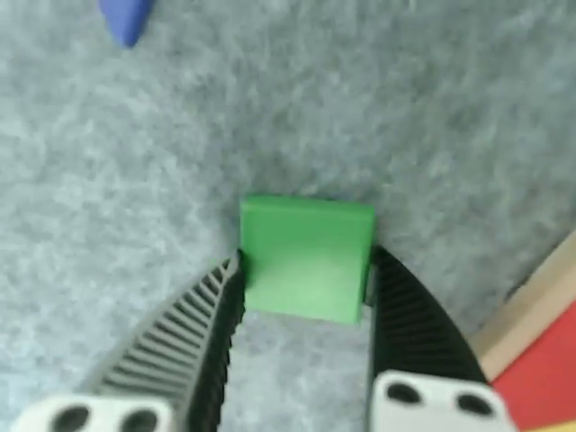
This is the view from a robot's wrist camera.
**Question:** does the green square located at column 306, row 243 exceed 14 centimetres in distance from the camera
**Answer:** Nope.

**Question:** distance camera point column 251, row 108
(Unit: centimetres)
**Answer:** Approximately 10.3 centimetres.

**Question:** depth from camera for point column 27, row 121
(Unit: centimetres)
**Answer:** Approximately 10.2 centimetres.

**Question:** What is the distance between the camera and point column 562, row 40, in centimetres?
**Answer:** Approximately 9.8 centimetres.

